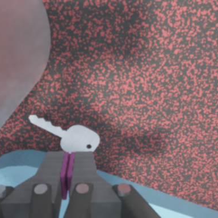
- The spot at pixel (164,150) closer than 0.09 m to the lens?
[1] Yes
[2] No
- [2] No
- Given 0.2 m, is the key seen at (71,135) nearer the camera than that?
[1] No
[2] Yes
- [2] Yes
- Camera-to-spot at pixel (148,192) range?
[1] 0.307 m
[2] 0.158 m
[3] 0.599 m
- [2] 0.158 m
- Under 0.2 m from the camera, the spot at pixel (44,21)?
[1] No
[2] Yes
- [2] Yes
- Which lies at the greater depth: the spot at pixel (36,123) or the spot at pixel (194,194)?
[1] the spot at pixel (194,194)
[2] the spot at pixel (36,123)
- [1] the spot at pixel (194,194)
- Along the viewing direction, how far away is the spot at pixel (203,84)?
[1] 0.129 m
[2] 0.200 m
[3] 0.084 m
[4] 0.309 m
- [1] 0.129 m
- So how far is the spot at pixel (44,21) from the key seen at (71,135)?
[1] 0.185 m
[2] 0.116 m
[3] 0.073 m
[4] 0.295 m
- [3] 0.073 m
